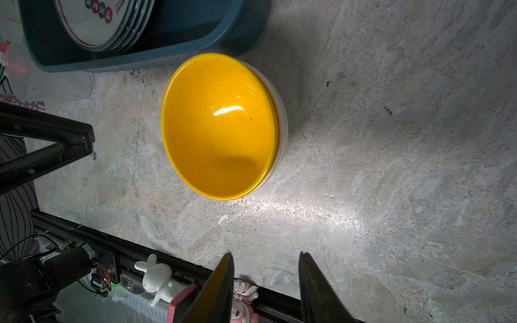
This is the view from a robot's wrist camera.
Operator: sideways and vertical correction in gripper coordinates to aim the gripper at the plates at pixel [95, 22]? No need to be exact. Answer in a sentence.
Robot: The in-plane displacement from the gripper axis to the plates at pixel [95, 22] amounts to 23 centimeters to the left and 13 centimeters up.
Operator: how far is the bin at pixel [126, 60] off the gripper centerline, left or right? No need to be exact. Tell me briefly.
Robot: Just about 14 centimeters to the left.
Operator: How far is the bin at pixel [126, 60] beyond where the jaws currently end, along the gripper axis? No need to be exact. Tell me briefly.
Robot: About 14 centimeters.
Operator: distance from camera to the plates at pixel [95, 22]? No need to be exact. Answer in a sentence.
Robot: The plates at pixel [95, 22] sit about 25 centimeters away.
